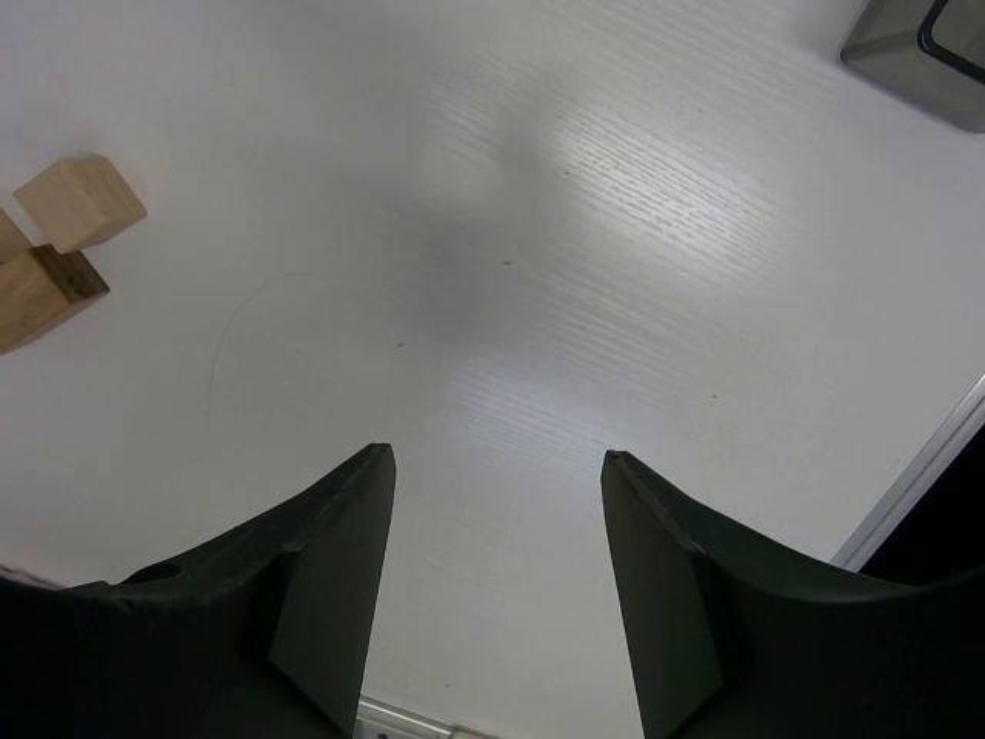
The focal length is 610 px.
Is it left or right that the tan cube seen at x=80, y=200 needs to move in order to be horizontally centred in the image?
Right.
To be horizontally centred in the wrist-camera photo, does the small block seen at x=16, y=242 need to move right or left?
Right.
